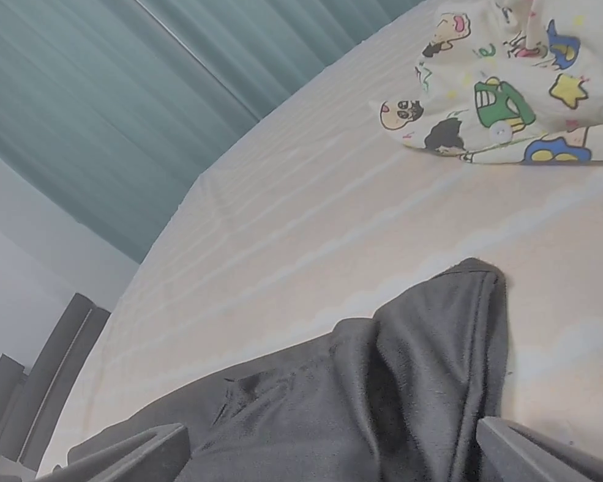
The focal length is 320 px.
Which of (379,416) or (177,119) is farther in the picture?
(177,119)

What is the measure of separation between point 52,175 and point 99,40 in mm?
1063

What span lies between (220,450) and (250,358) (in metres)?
0.079

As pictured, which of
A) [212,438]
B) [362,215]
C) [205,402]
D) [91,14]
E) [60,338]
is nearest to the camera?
[212,438]

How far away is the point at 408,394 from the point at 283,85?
1594 millimetres

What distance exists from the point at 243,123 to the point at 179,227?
93.1 cm

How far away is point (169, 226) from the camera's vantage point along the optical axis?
1.128 meters

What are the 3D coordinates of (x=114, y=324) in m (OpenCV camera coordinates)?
(-0.497, 0.211, 0.757)

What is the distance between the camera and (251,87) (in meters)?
1.507

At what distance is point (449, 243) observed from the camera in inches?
7.33

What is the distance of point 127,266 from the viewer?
2.460m

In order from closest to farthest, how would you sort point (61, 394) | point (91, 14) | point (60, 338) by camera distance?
1. point (91, 14)
2. point (61, 394)
3. point (60, 338)

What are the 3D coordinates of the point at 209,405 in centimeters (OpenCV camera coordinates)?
(-7.6, 13.0, 22.9)

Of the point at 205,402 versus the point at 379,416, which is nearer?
the point at 379,416

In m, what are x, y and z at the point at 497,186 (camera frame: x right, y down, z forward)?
(0.127, -0.038, 0.185)

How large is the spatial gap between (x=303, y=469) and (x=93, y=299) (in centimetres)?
251.0

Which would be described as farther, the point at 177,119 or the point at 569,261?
the point at 177,119

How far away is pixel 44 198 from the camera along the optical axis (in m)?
2.023

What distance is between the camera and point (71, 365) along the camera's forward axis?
1.700 meters

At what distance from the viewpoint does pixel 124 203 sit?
2142 mm

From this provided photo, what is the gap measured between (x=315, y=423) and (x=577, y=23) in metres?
0.260

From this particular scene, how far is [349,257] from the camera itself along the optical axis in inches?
9.82

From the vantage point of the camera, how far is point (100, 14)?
4.211 ft
